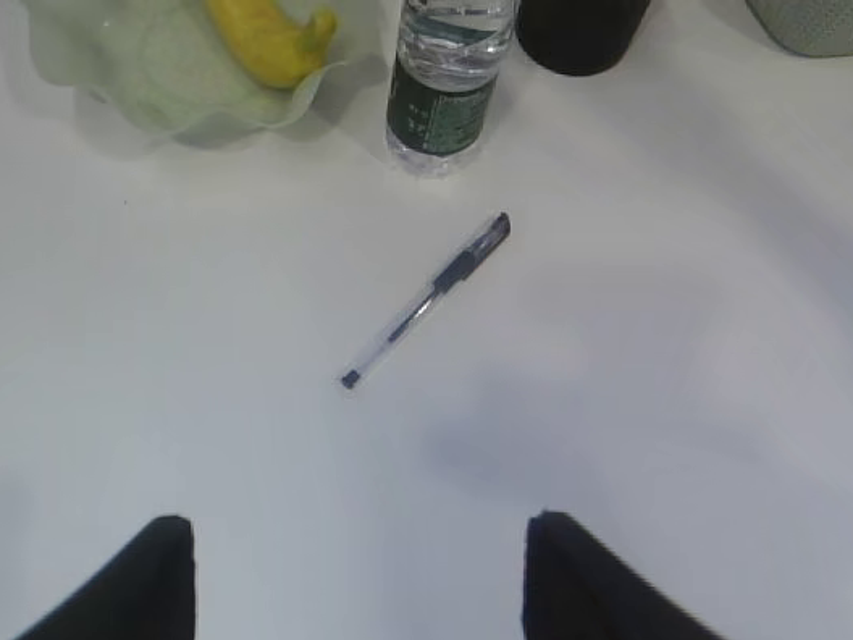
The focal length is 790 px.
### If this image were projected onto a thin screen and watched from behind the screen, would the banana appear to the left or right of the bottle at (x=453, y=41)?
right

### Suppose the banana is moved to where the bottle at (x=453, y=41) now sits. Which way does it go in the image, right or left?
right

